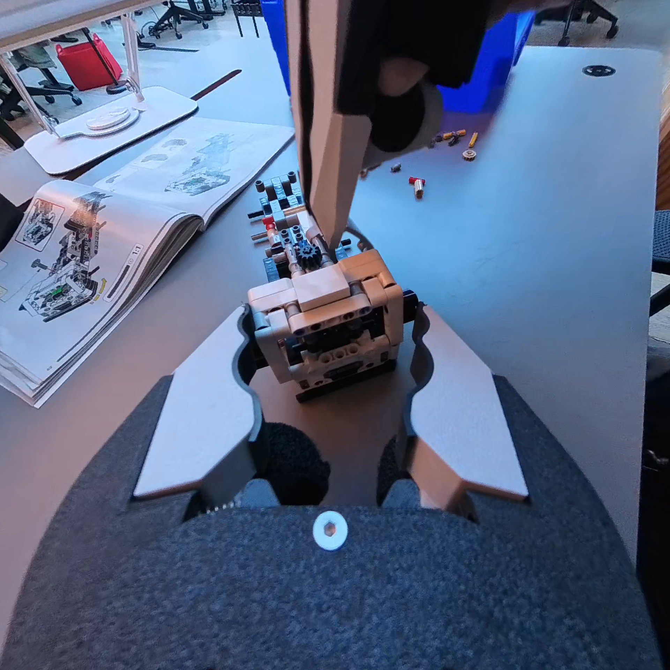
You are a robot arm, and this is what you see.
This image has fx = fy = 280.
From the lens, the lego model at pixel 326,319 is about 127 mm away.
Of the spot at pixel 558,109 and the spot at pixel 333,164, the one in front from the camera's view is the spot at pixel 333,164.
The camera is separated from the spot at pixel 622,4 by 2462 mm.
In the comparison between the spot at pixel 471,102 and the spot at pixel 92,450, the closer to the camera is the spot at pixel 92,450.
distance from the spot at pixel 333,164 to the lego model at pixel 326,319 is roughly 63 mm
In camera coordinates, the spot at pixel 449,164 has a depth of 284 mm.
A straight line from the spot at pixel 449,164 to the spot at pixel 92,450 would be 376 mm long.
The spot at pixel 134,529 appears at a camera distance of 53 mm.
